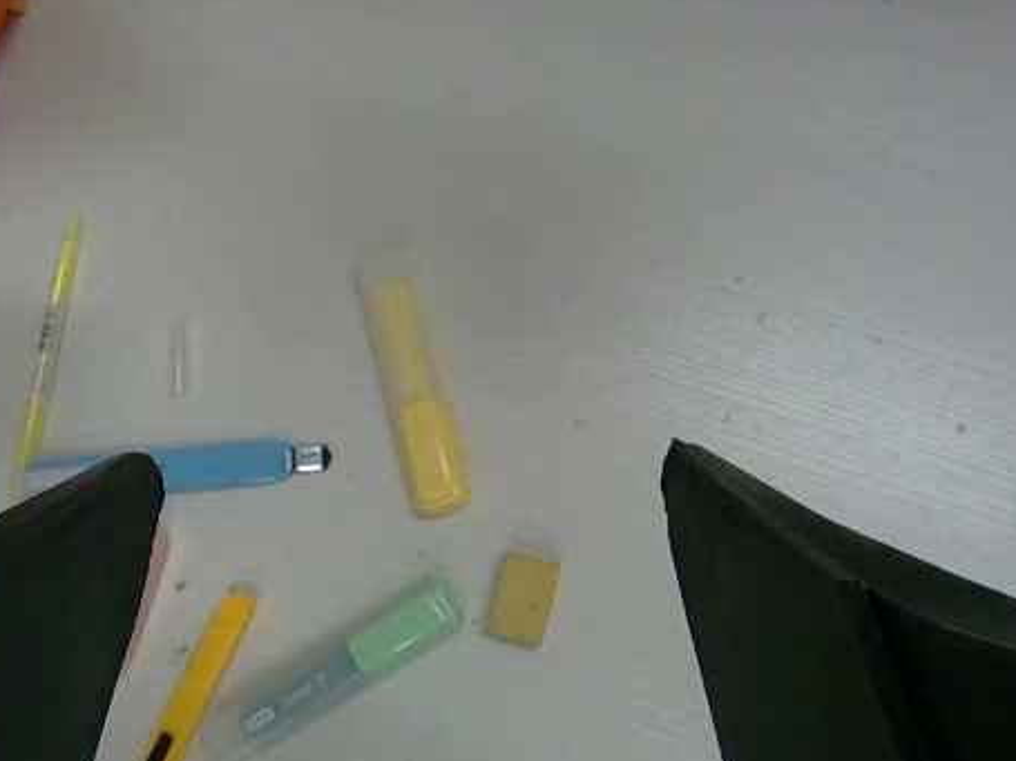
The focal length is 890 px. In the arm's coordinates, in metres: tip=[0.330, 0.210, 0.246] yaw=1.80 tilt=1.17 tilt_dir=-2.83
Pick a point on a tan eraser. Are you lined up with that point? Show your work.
Tan eraser: pixel (523, 599)
Spot straight below the gripper: (529, 553)
Offset right in the image ≈ -0.003 m
Offset up in the image ≈ -0.017 m
Image right, in the arm's axes = (cos(yaw), sin(yaw)) = (cos(1.80), sin(1.80)) = (-0.227, 0.974)
Image up, in the arm's axes = (-sin(yaw), cos(yaw)) = (-0.974, -0.227)
Move = offset right × image right + offset up × image up = -0.003 × (-0.227, 0.974) + (-0.017) × (-0.974, -0.227) = (0.017, 0.001) m
Target = tip + move = (0.330, 0.210) + (0.017, 0.001) = (0.347, 0.211) m
Length of the move = √(0.017² + 0.001²) = 0.017 m
Lined up (within 0.02 m)? 0.017 < 0.02, so yes
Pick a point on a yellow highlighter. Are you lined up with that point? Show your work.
Yellow highlighter: pixel (414, 398)
Spot straight below the gripper: (529, 553)
Offset right in the image ≈ -0.045 m
Offset up in the image ≈ 0.065 m
Image right, in the arm's axes = (cos(yaw), sin(yaw)) = (cos(1.80), sin(1.80)) = (-0.227, 0.974)
Image up, in the arm's axes = (-sin(yaw), cos(yaw)) = (-0.974, -0.227)
Move = offset right × image right + offset up × image up = -0.045 × (-0.227, 0.974) + 0.065 × (-0.974, -0.227) = (-0.053, -0.059) m
Target = tip + move = (0.330, 0.210) + (-0.053, -0.059) = (0.277, 0.151) m
Length of the move = √((-0.053)² + (-0.059)²) = 0.079 m
Lined up (within 0.02 m)? 0.079 ≥ 0.02, so no
